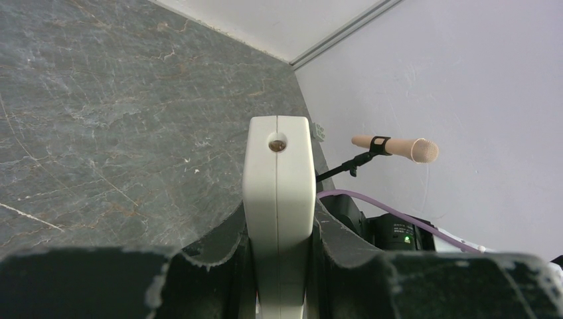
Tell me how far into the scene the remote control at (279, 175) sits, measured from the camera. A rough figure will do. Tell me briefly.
81 mm.
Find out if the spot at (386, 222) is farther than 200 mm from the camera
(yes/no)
Yes
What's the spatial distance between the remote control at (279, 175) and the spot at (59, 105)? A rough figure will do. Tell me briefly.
roughly 407 mm
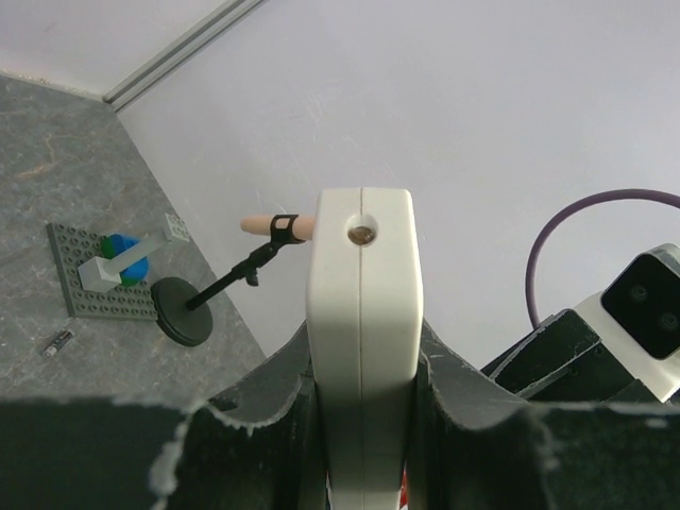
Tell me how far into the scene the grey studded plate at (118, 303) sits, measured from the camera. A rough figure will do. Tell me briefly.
614 mm.
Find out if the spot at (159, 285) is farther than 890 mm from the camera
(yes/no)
No
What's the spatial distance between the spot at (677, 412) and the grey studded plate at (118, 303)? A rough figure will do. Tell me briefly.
roughly 662 mm
